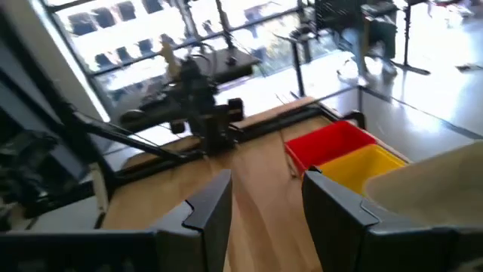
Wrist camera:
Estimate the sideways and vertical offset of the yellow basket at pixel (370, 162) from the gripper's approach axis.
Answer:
Right 22.5 centimeters, then down 15.1 centimeters
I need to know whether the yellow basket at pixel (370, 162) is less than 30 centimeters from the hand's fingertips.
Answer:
No
